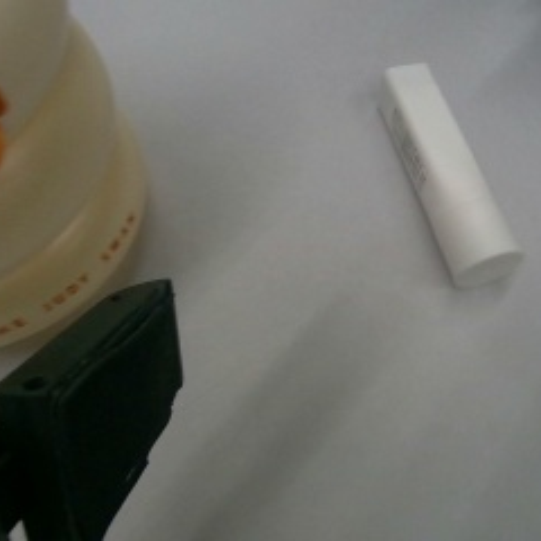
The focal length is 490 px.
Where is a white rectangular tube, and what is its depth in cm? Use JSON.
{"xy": [479, 244], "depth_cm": 15.8}
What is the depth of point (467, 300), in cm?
17.3
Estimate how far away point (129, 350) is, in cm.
7.5
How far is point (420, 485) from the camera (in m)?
0.146
